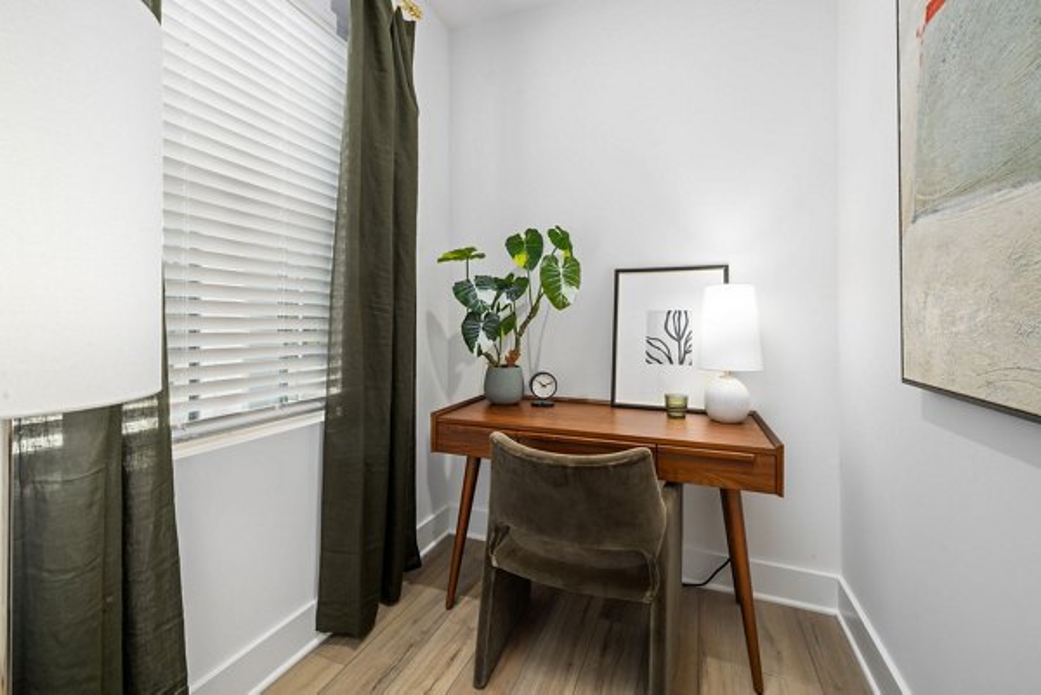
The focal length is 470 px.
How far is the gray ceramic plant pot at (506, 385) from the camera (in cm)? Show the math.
Edges: (483, 385), (524, 385)
True size: about 17.7 cm
Size in pixels = 524 - 483 = 41 px
Depth = focal length * true size / size in pixels = 470 * 17.7 / 41 = 202.9 cm
